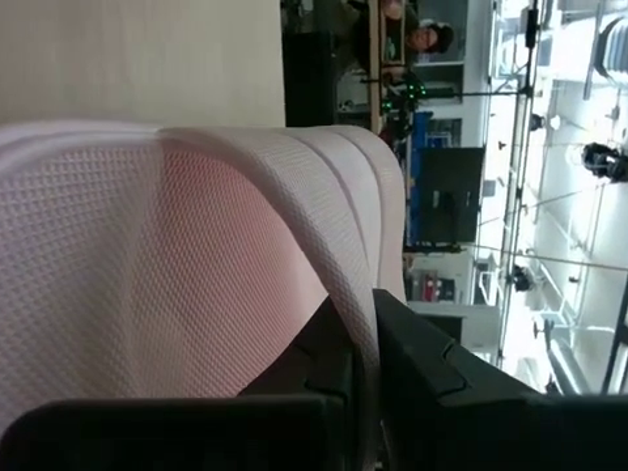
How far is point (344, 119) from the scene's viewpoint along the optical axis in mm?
3111

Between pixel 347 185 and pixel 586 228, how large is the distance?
4.73 meters

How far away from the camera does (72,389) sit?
98 millimetres

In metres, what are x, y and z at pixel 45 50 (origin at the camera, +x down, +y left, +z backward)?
(-0.038, 0.055, -0.088)

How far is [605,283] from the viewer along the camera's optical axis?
3.81 meters

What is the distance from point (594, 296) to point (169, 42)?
478.1cm

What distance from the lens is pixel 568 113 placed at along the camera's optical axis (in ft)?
13.04

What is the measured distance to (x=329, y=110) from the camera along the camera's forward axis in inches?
96.37

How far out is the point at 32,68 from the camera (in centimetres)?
8.5

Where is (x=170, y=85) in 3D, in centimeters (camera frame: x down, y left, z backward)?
(-4.6, 4.4, -13.1)

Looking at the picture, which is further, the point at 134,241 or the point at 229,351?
the point at 229,351

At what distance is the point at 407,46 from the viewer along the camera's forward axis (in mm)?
2948

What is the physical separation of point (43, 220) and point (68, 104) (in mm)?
26

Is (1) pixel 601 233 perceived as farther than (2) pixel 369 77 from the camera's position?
Yes

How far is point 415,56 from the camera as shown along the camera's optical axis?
3.13m

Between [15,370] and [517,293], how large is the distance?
4976 millimetres

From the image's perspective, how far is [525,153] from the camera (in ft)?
13.62

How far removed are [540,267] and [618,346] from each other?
1.91 m

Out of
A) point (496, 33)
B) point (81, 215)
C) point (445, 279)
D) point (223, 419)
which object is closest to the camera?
point (223, 419)

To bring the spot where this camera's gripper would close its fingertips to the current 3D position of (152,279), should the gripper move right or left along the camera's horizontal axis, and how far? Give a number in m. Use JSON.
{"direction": "left", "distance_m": 0.057}

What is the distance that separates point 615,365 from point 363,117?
7.636 feet

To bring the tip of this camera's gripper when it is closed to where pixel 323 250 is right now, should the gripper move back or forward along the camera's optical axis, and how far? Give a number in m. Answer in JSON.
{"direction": "back", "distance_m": 0.028}

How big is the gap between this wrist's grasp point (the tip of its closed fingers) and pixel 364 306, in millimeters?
30

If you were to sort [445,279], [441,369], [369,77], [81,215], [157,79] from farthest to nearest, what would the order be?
[445,279] → [369,77] → [157,79] → [81,215] → [441,369]

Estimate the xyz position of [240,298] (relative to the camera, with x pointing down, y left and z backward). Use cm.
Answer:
(2.0, 2.3, -13.7)

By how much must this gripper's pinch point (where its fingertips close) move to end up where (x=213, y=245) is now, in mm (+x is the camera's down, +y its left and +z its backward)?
(-15, 44, -19)

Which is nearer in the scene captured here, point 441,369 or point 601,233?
point 441,369
